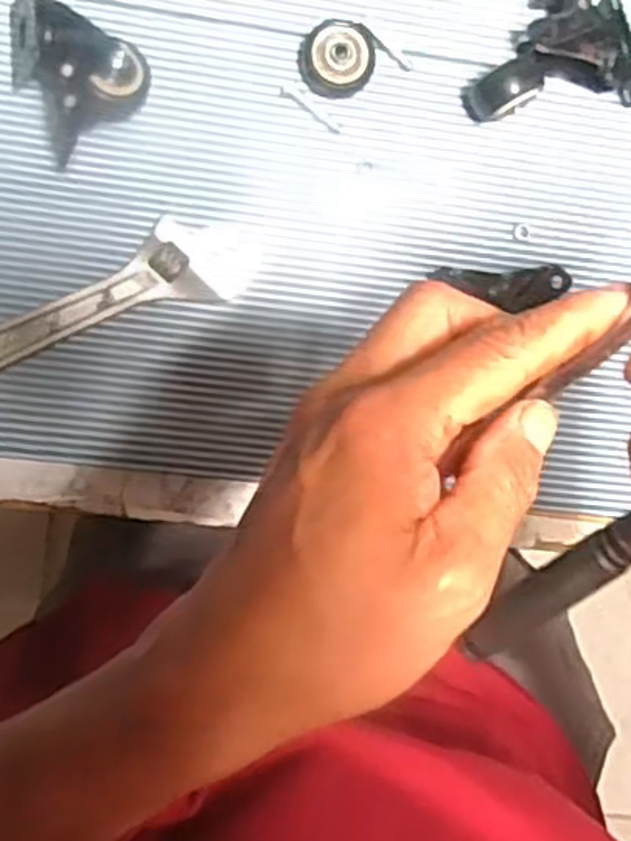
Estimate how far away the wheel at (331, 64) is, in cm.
49.8
